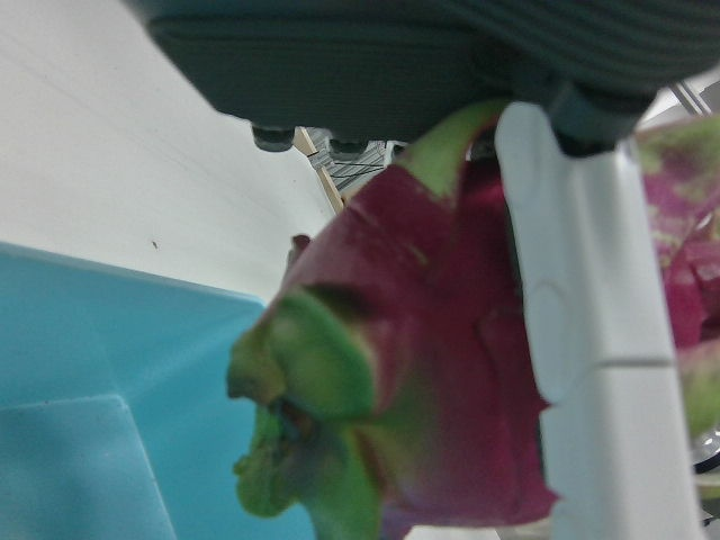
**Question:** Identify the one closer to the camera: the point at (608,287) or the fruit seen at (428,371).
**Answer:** the point at (608,287)

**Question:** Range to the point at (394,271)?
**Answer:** about 0.094 m

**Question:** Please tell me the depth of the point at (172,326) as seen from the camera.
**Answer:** about 0.267 m

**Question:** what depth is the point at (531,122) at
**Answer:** about 0.078 m

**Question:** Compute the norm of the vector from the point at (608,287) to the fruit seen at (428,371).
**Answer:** about 0.035 m

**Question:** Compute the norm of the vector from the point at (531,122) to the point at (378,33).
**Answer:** about 0.027 m

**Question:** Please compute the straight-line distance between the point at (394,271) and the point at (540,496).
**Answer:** about 0.048 m

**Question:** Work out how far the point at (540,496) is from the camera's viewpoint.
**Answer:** about 0.093 m

